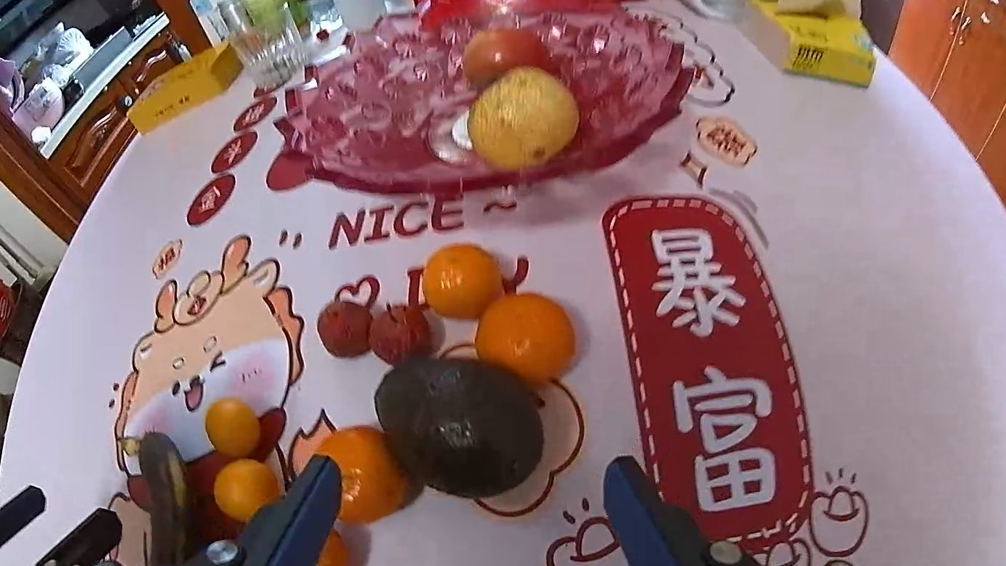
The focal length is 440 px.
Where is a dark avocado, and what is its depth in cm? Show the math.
Location: (460, 422)
Opposite edges: (383, 428), (542, 428)
Size in the image = 542 − 383 = 159 px
Real size ≈ 6.5 cm
Depth = focal length × real size / size in the image = 440 × 6.5 / 159 = 18.0 cm
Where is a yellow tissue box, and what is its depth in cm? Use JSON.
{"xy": [795, 52], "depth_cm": 27.3}
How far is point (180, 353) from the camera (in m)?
0.268
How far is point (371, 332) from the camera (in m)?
0.220
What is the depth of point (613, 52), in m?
0.271
